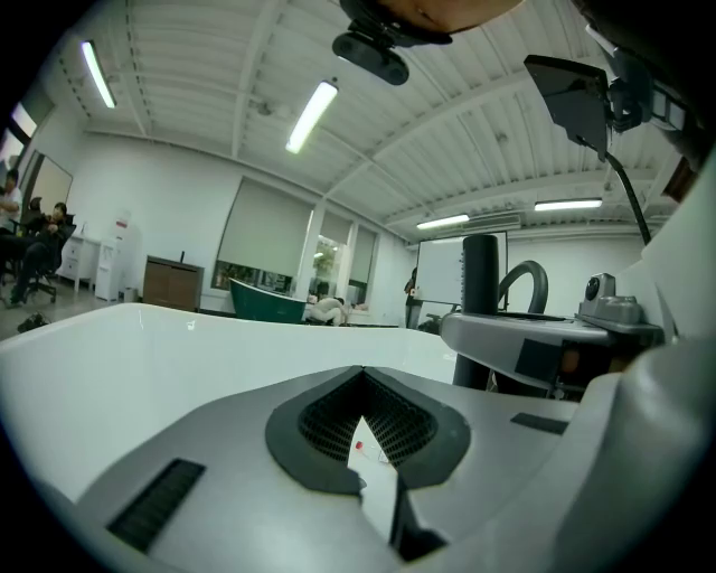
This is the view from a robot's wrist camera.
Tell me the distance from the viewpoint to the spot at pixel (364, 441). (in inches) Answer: About 18.2 in.
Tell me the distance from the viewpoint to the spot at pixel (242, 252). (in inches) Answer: About 102.8 in.
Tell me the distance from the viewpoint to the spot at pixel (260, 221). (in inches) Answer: About 107.7 in.
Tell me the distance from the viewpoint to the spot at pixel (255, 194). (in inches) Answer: About 102.9 in.
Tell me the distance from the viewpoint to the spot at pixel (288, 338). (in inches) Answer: About 23.9 in.
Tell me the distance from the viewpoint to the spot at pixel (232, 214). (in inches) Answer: About 95.4 in.
